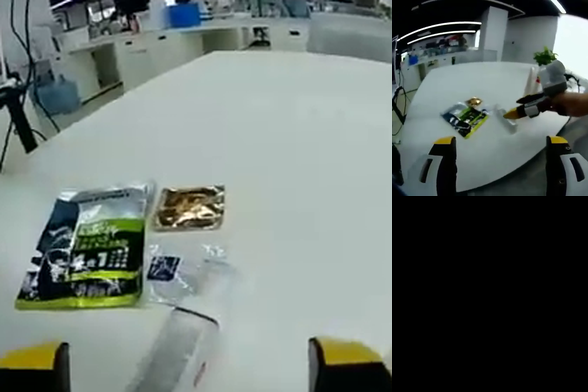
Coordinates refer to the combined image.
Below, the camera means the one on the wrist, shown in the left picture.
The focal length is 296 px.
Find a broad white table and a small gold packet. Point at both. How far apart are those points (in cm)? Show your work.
Broad white table: pixel (332, 142), depth ≈ 33.6 cm
Small gold packet: pixel (191, 207), depth ≈ 27.5 cm
Offset in the image plane ≈ 19.7 cm
Depth offset = 33.6 - 27.5 = 6.1 cm
Straight-line distance = sqrt(offset in the image plane^2 + depth offset^2) = sqrt(19.7^2 + 6.1^2) = 20.6 cm
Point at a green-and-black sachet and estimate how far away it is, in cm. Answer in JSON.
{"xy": [83, 248], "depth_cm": 24.9}
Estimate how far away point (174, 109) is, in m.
0.505
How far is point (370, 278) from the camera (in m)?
0.180
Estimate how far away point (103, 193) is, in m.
0.316
